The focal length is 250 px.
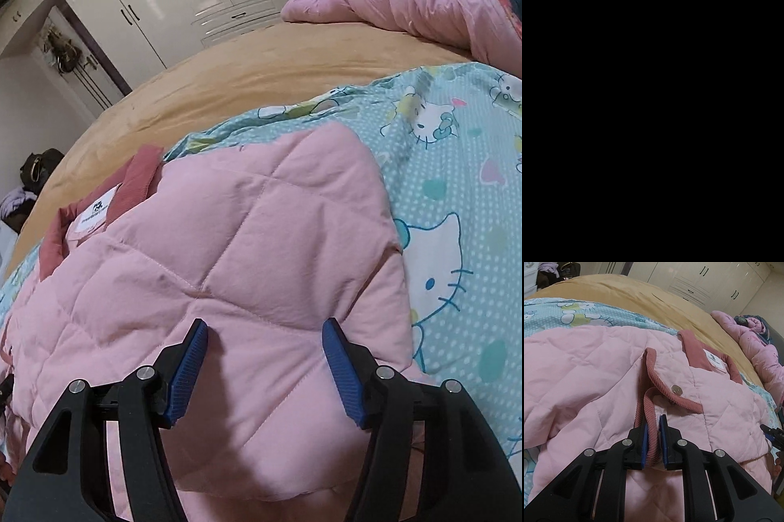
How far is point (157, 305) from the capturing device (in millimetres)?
122

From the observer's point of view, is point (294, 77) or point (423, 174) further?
point (294, 77)

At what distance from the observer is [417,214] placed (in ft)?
0.44

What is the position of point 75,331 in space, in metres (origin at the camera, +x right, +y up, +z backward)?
(-0.129, -0.048, -0.131)

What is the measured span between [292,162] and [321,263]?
0.06 m

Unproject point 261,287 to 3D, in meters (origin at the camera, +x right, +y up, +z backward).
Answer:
(0.000, -0.012, -0.113)

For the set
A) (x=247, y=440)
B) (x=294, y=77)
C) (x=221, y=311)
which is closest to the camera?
(x=247, y=440)

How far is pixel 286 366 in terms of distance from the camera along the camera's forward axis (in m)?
0.10

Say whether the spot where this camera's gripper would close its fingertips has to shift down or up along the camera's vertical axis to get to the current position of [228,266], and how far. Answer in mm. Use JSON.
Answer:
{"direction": "up", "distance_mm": 36}

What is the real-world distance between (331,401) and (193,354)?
5.8 centimetres

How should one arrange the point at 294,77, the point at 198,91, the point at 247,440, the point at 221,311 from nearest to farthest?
1. the point at 247,440
2. the point at 221,311
3. the point at 294,77
4. the point at 198,91

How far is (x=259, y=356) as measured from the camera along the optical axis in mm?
102

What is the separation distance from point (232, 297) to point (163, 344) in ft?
0.15

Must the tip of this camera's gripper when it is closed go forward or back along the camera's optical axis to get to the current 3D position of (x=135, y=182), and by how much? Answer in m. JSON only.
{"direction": "forward", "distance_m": 0.085}

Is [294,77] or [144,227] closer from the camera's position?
[144,227]

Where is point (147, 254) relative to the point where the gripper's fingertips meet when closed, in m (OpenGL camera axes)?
(-0.071, 0.042, -0.007)

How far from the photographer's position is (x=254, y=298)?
0.11 metres

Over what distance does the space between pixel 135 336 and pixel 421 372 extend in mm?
148

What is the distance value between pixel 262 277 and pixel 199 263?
35 mm

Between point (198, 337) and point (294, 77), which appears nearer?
point (198, 337)

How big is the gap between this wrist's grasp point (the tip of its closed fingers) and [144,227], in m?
0.10

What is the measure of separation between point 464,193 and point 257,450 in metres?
0.20

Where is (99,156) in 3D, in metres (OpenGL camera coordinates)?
(-0.402, 0.259, -0.477)

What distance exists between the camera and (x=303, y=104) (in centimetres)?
23.5

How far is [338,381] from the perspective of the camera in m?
0.08

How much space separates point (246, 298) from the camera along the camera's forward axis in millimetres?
114

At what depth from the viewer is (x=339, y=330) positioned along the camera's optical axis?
98 mm
